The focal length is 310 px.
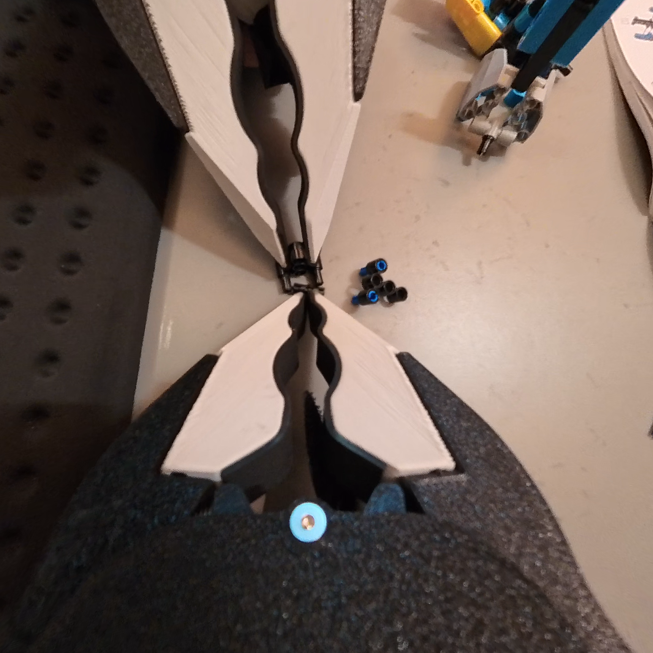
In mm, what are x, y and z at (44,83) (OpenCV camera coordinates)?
(-137, -117, 140)

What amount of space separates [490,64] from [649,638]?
0.931 feet

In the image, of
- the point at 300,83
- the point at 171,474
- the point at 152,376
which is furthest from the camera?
the point at 152,376

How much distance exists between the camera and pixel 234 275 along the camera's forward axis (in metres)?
0.155

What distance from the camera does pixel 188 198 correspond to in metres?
0.159

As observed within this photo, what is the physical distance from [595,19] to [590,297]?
12.2 cm

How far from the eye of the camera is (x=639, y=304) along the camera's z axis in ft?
0.582

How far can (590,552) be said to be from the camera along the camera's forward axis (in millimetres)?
149

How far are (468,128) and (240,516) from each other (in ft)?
0.685

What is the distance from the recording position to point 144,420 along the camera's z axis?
0.236ft

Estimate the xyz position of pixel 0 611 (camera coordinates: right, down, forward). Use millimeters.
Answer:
(-115, 100, 101)

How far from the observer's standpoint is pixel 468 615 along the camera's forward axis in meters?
0.043

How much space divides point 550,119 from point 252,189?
0.643 ft

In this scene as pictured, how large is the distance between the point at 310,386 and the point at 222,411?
77 millimetres

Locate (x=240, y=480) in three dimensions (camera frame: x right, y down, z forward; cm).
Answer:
(-1.9, 3.3, 6.5)

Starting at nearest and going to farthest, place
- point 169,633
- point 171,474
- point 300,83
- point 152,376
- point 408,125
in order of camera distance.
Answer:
point 169,633 < point 171,474 < point 300,83 < point 152,376 < point 408,125

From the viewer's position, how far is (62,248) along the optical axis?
0.127 meters

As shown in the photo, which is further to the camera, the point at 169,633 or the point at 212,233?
the point at 212,233

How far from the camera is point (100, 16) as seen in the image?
151 millimetres

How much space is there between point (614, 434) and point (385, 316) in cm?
12.9

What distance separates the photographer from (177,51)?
3.77 inches

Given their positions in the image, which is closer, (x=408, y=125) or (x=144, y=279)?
(x=144, y=279)

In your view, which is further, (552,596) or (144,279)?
(144,279)
